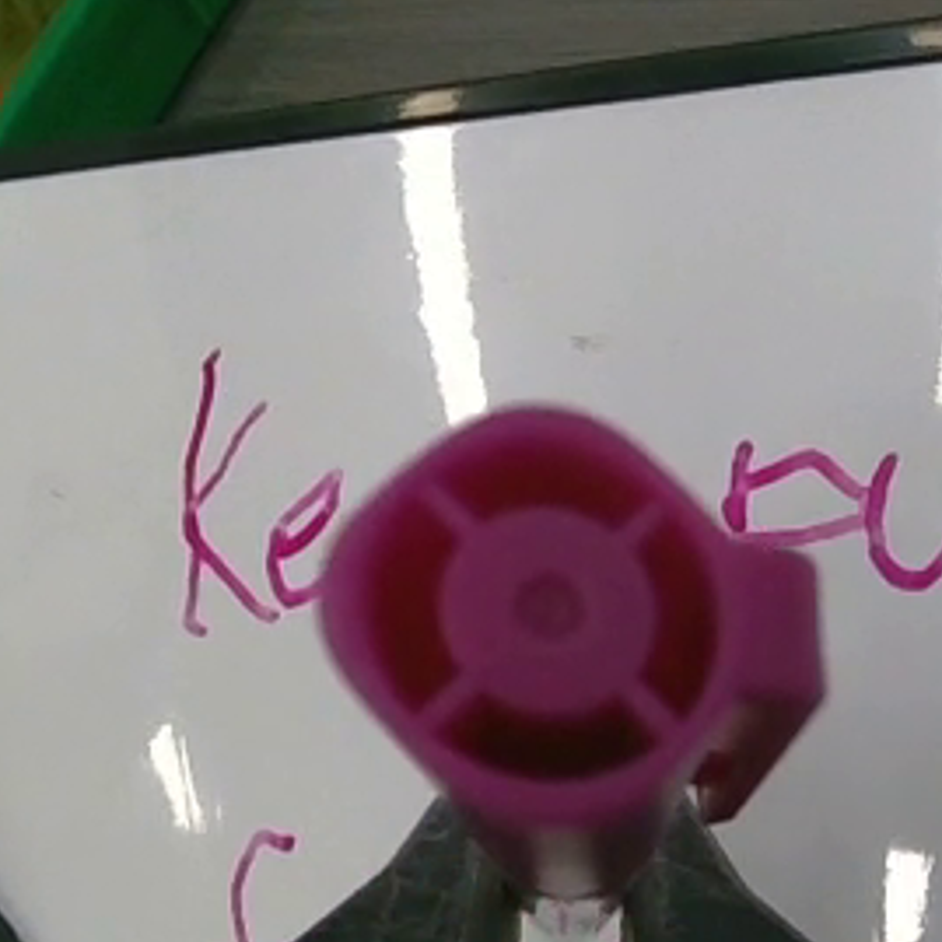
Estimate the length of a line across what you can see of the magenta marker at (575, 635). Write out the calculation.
Real size ≈ 1.5 cm
Edges: (421, 764), (712, 522)
Apparent size = √((712 − 421)² + (764 − 522)²) = 378 px
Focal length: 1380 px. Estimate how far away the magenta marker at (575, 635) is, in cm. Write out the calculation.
Distance from the camera = focal length × real size / apparent size = 1380 × 1.5 / 378 = 5.5 cm
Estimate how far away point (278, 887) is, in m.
0.243
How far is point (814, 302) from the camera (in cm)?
19.5
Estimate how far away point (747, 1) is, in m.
0.464
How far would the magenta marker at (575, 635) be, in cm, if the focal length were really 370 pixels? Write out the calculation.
Distance from the camera = focal length × real size / apparent size = 370 × 1.5 / 378 = 1.5 cm
